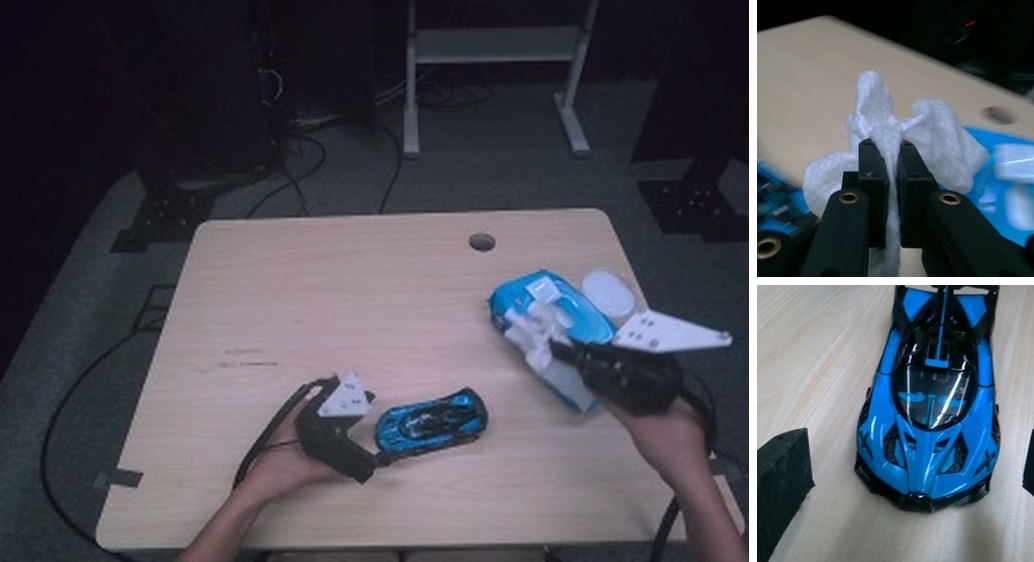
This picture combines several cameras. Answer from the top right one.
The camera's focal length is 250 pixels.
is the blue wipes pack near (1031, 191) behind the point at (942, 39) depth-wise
no
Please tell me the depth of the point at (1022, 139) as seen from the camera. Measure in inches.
11.0 in, roughly.
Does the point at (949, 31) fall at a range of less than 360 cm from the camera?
yes
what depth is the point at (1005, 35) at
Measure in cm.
Close to 160.1 cm.
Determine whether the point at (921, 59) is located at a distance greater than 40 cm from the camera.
yes
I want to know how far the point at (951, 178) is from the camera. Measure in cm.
Approximately 13.1 cm.
